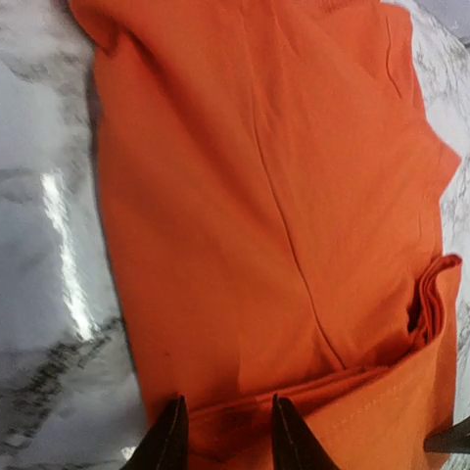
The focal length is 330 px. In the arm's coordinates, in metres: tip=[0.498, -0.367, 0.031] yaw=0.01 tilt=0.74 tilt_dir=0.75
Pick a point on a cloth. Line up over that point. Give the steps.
Cloth: pixel (275, 168)
Where the gripper would land: (207, 398)
Offset right in the image ~ 0.026 m
Offset up in the image ~ 0.080 m
Image right, in the arm's axes = (cos(yaw), sin(yaw)) = (cos(0.01), sin(0.01)) = (1.000, 0.010)
Image up, in the arm's axes = (-sin(yaw), cos(yaw)) = (-0.010, 1.000)
Move = offset right * image right + offset up * image up = 0.026 * (1.000, 0.010) + 0.080 * (-0.010, 1.000) = (0.025, 0.080) m
New position = tip + move = (0.498, -0.367) + (0.025, 0.080) = (0.523, -0.287) m
Distance to move = sqrt(0.025**2 + 0.080**2) = 0.084 m
Lined up before the move (within 0.02 m)? 0.084 >= 0.02, so no
